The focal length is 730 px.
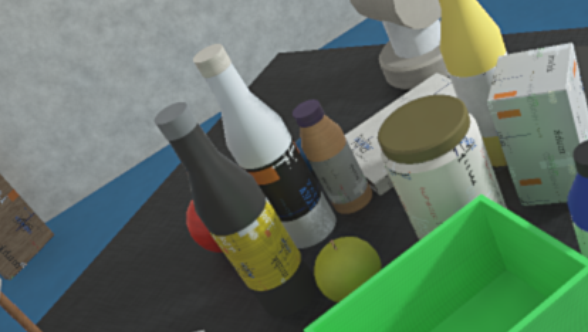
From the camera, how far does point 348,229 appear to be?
30.56 inches

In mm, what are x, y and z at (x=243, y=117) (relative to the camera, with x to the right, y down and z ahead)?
(-46, -46, 704)

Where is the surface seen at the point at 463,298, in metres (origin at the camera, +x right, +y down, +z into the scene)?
(0.148, 0.116, 0.617)

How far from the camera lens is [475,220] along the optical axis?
590 mm

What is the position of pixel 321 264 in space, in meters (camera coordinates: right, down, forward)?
(0.026, 0.091, 0.666)

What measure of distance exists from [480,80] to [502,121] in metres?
0.072

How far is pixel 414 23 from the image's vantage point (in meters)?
0.881

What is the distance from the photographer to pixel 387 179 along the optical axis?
79.3cm

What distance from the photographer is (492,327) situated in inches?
23.13

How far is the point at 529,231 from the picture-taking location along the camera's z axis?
0.536 metres

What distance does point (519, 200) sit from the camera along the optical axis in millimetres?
693

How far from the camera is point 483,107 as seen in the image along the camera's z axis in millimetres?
704

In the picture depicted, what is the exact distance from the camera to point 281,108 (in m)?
1.054
